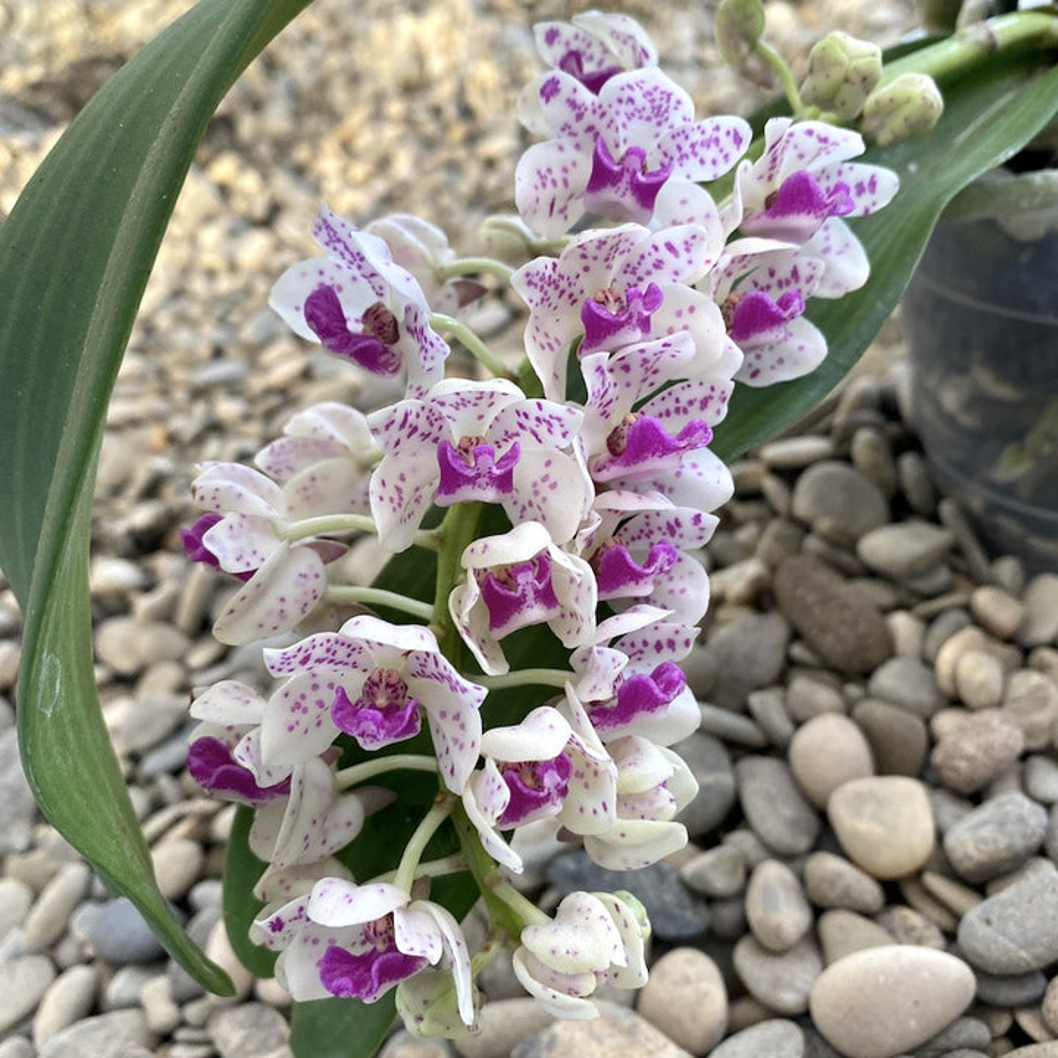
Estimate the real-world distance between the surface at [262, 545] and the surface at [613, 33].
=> 0.103 metres
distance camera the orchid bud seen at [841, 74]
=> 0.270 metres
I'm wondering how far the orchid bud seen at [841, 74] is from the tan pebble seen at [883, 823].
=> 0.128 metres
